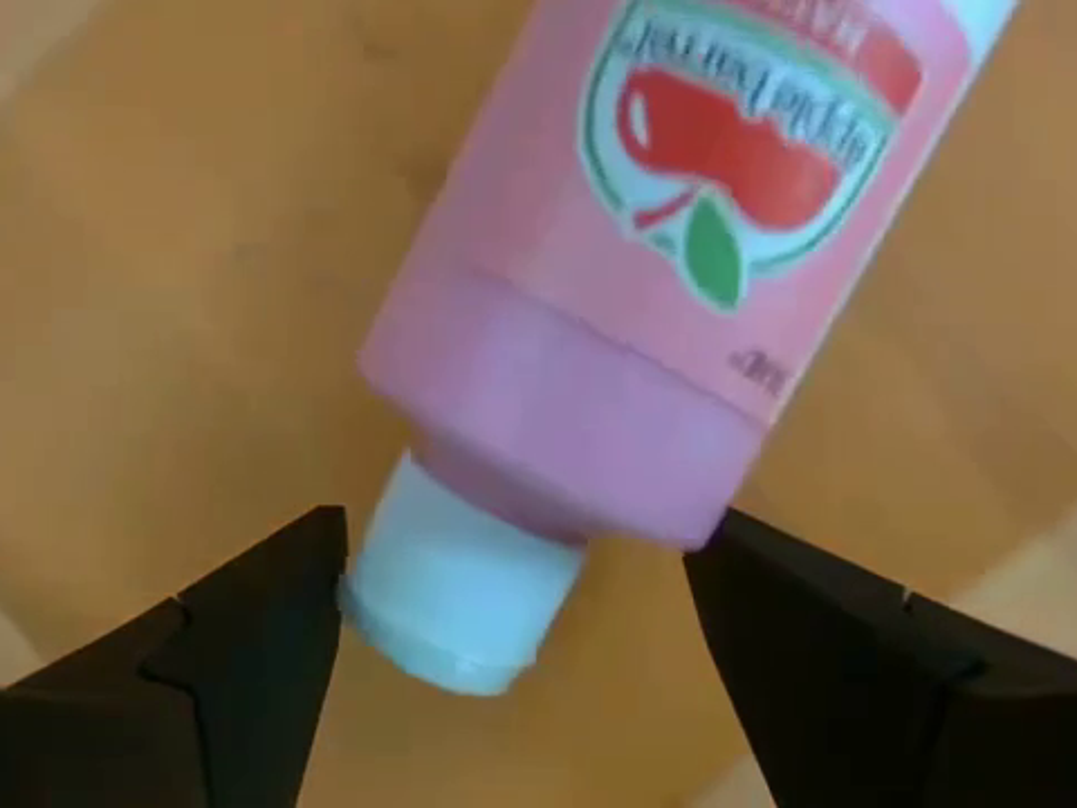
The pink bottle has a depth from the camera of 0.071 m.
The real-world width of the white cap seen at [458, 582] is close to 0.026 m.
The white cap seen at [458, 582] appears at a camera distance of 0.086 m.
